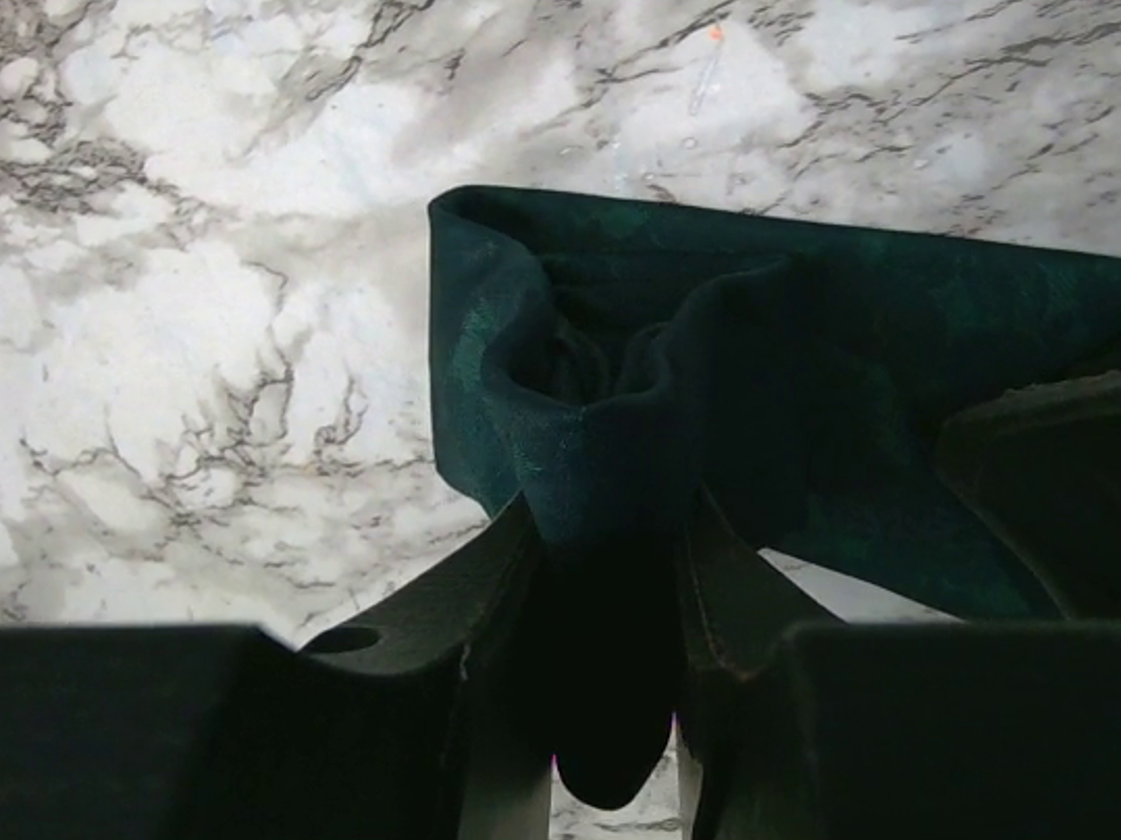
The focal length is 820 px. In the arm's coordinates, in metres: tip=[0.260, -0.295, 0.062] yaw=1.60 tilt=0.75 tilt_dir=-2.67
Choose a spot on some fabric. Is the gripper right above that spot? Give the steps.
Fabric: pixel (828, 398)
Going straight down, the gripper lands at: (705, 422)
Error right in the image: about 0.029 m
Error up in the image: about 0.010 m
Image right, in the arm's axes = (cos(yaw), sin(yaw)) = (cos(1.60), sin(1.60)) = (-0.029, 1.000)
Image up, in the arm's axes = (-sin(yaw), cos(yaw)) = (-1.000, -0.029)
Move = error right * image right + error up * image up = 0.029 * (-0.029, 1.000) + 0.010 * (-1.000, -0.029) = (-0.011, 0.029) m
Goal = tip + move = (0.260, -0.295) + (-0.011, 0.029) = (0.249, -0.266) m
Length of the move = sqrt((-0.011)^2 + 0.029^2) = 0.031 m
Lined up (within 0.02 m)? 0.031 >= 0.02, so no
